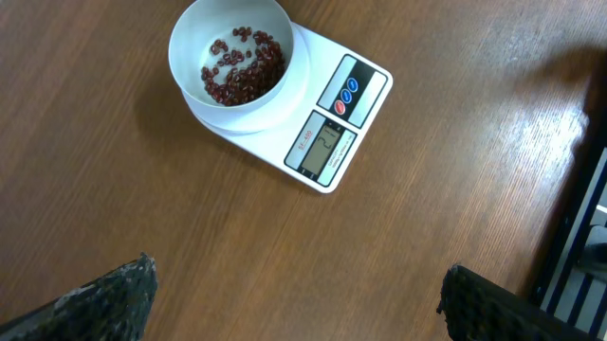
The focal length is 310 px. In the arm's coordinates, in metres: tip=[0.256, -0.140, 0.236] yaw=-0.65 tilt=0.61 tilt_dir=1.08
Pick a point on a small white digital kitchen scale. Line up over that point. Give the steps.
Small white digital kitchen scale: pixel (323, 108)
Going straight down, the gripper lands at: (327, 235)
Gap right in the image: about -0.003 m
Gap up in the image: about 0.138 m
Image right, in the arm's axes = (cos(yaw), sin(yaw)) = (cos(-0.65), sin(-0.65)) = (0.796, -0.605)
Image up, in the arm's axes = (-sin(yaw), cos(yaw)) = (0.605, 0.796)
Move = gap right * image right + gap up * image up = -0.003 * (0.796, -0.605) + 0.138 * (0.605, 0.796) = (0.081, 0.112) m
Target = tip + move = (0.256, -0.140) + (0.081, 0.112) = (0.337, -0.028) m
Length of the move = sqrt(0.081^2 + 0.112^2) = 0.138 m
Lined up before moving (within 0.02 m)? 0.138 >= 0.02, so no
